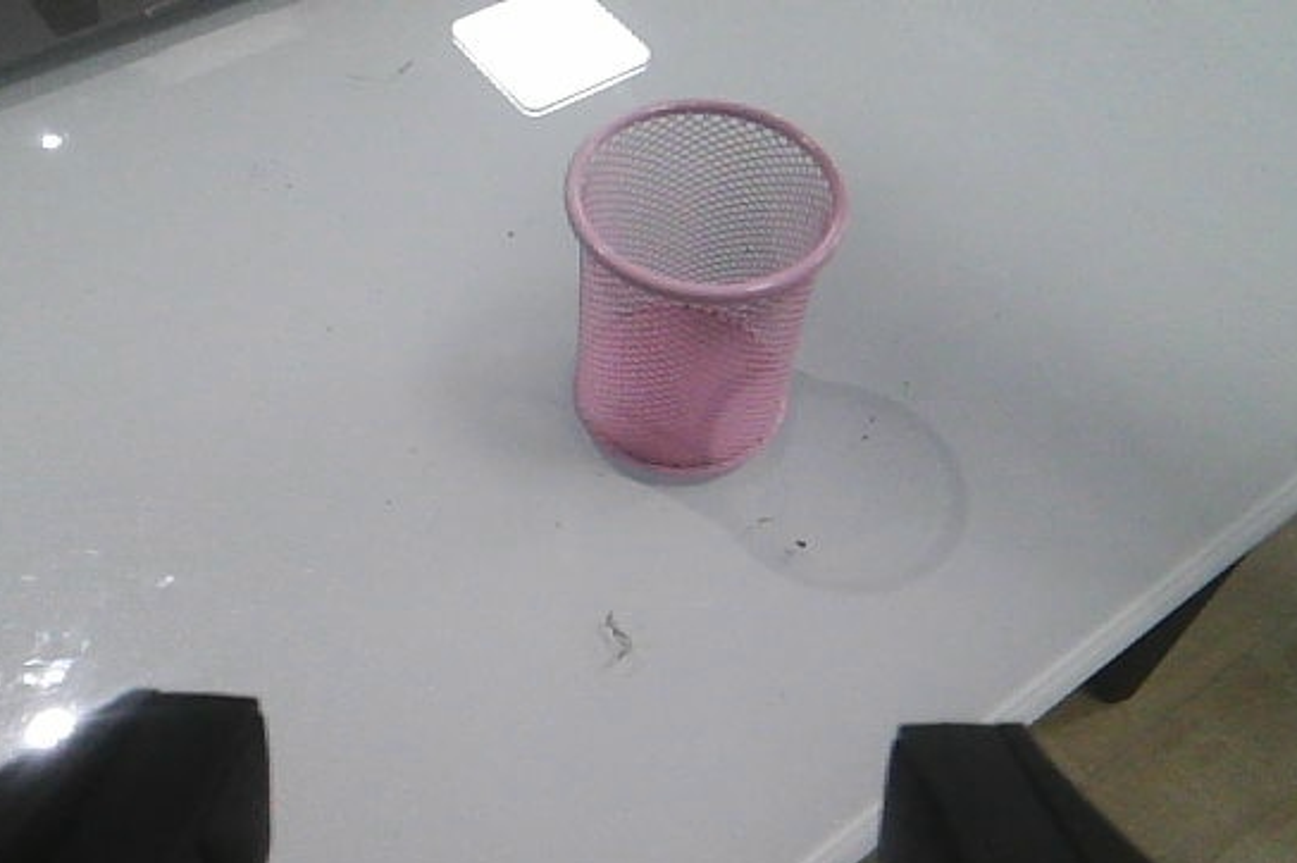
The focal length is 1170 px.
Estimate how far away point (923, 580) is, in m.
0.410
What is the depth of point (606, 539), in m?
0.415
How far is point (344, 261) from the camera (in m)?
0.484
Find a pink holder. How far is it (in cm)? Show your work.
Position in the image: (706, 208)
Edges: (705, 101), (705, 475)
Apparent size = 475 - 101 = 374 px
Actual size: about 12.8 cm
Depth = focal length * actual size / apparent size = 1170 * 12.8 / 374 = 40.0 cm
